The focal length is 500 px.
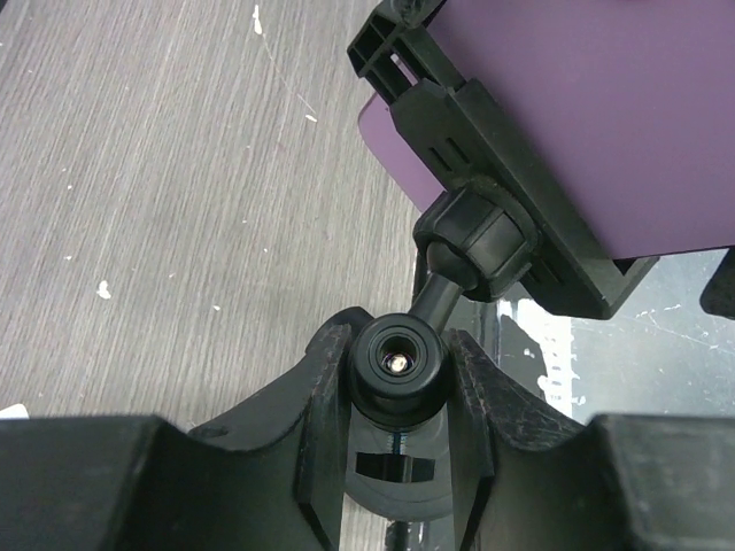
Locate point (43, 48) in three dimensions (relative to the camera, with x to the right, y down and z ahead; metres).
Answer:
(-0.206, -0.145, 0.331)

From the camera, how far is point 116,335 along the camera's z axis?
29.5 centimetres

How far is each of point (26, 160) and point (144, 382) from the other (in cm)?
15.1

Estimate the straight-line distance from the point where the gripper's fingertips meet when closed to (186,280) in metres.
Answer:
0.20

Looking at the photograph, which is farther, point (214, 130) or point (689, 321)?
point (689, 321)

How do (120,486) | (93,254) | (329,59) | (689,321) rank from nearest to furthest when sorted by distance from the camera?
1. (120,486)
2. (93,254)
3. (329,59)
4. (689,321)

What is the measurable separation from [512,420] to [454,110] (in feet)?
0.22

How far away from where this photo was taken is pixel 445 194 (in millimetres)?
120

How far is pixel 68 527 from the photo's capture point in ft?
0.10

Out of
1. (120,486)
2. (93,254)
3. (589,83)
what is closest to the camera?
(120,486)

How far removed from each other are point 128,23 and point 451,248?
0.34m

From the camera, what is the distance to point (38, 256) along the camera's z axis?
29.5 centimetres

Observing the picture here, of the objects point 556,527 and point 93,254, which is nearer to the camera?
point 556,527

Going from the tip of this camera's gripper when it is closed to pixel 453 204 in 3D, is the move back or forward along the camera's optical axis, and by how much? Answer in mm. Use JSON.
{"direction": "back", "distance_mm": 33}

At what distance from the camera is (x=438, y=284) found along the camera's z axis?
116 millimetres

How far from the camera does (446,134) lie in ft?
0.37

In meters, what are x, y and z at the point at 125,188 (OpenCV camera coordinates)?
(-0.150, -0.054, 0.320)

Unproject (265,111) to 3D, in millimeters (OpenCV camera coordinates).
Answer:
(-73, -119, 366)

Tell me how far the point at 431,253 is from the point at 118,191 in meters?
0.27

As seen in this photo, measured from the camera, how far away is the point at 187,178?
1.097 ft

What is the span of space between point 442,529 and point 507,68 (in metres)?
0.30

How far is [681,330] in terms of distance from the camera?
16.79 inches

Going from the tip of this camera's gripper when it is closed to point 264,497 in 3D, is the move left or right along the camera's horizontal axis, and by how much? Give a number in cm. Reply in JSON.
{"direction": "left", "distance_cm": 1.9}

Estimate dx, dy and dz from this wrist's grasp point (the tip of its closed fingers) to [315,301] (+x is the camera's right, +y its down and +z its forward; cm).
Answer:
(-4.3, -0.1, 18.7)

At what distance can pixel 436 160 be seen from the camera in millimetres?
121

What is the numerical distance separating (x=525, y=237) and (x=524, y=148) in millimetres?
20

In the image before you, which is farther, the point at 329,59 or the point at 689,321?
the point at 689,321
